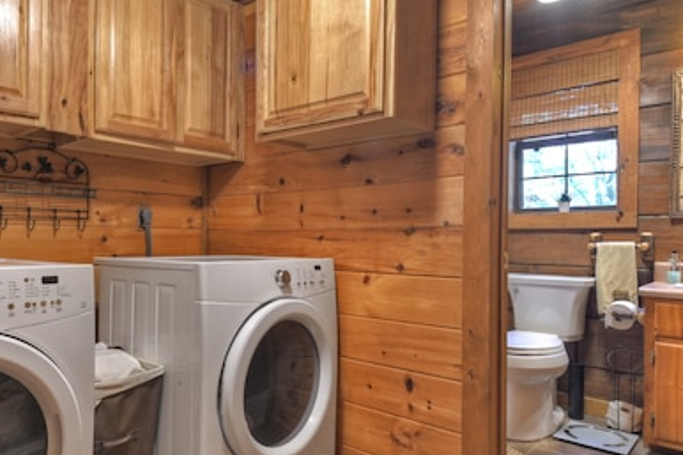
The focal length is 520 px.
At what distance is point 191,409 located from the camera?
1.53 metres

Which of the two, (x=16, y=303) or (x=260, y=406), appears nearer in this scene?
(x=16, y=303)

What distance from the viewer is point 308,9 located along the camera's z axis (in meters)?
1.84

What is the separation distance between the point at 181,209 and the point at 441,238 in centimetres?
127

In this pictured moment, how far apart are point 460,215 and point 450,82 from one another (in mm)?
454

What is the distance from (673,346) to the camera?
2.54 m

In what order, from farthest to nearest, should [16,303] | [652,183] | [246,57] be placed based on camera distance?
[652,183], [246,57], [16,303]

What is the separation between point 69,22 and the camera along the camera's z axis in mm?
1689

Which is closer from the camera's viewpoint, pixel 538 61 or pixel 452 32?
pixel 452 32

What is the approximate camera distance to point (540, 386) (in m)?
2.68

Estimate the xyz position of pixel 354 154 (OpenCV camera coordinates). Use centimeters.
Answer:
(4, -29, 208)

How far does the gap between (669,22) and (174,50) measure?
2442 mm

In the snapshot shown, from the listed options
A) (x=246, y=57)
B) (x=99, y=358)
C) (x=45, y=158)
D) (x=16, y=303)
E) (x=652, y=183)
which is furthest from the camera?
(x=652, y=183)

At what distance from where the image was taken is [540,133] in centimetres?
322

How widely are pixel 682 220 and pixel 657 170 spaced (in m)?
0.27

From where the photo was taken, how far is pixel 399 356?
1940mm

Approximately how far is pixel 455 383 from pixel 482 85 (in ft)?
3.20

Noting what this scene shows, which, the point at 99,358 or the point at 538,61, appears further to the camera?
the point at 538,61

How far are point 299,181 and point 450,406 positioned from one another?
41.3 inches

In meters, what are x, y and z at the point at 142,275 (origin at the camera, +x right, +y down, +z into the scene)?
(-0.69, 0.16, 1.70)

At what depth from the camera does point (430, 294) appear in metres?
1.88

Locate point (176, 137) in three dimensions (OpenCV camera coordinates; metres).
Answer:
(-0.69, -0.37, 2.07)

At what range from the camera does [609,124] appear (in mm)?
2996
